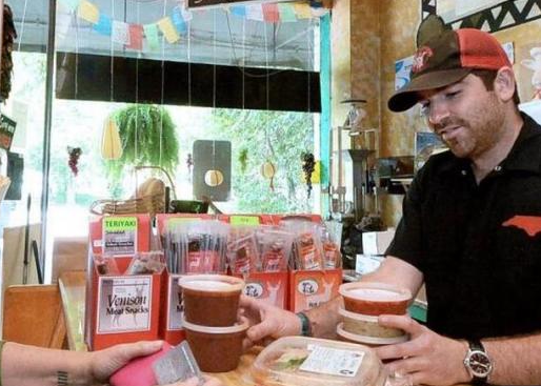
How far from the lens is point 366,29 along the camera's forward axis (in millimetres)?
4620

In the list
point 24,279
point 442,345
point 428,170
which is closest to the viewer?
point 442,345

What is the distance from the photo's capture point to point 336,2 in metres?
4.75

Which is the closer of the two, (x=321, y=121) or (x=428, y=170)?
(x=428, y=170)

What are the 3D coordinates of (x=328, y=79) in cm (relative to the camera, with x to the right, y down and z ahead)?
(50, -99, 486)

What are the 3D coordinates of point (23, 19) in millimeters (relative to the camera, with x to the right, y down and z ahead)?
(-1805, -1267, 3881)

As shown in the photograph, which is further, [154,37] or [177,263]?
[154,37]

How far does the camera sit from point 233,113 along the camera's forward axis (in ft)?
15.0

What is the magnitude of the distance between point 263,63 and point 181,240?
347 centimetres

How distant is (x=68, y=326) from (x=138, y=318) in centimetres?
66

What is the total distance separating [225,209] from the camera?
15.4ft

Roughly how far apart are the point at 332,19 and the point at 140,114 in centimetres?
189

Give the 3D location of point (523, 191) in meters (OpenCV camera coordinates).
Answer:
(0.73, -0.01, 1.71)

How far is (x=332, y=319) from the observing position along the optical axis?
148 centimetres

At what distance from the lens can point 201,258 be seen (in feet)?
4.77

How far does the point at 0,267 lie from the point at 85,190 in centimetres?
83

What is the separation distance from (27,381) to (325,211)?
3.79m

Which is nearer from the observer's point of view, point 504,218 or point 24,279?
point 504,218

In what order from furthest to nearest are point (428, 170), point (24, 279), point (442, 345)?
point (24, 279) → point (428, 170) → point (442, 345)

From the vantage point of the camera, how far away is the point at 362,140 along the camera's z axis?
183 inches

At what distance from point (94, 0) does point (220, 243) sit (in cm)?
328

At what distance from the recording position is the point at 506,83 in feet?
5.97

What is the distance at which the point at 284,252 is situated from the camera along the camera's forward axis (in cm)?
157
